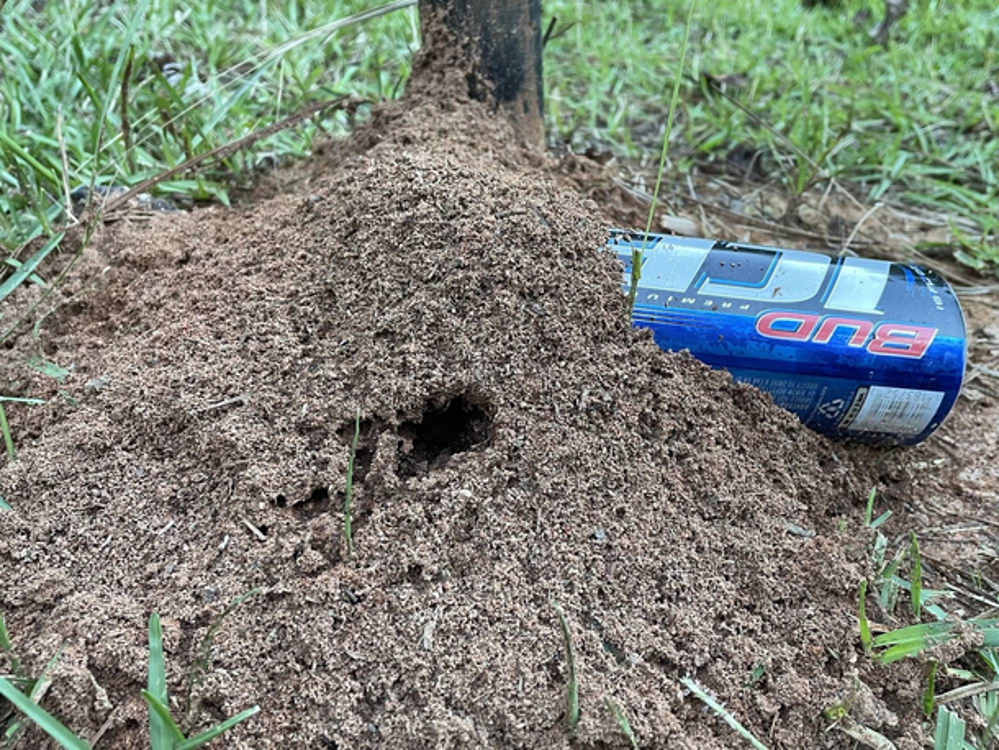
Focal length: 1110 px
Am I right that the beer can seen at [808, 329] is wider than 40 millimeters? Answer yes or no. Yes.
Estimate the distance from the camera to the beer can seen at [808, 329]. 413 millimeters from the camera.
From end to end, how long is the white label on can seen at [896, 411]? 34 millimeters end to end.
how wide the blade of grass seen at [351, 488] is? Just about 3 millimeters.
Please, the length of the blade of grass seen at [351, 488]? It's about 47 millimeters long.
Estimate the distance from the camera to the blade of grass seen at [351, 488]. The depth is 368 millimeters.
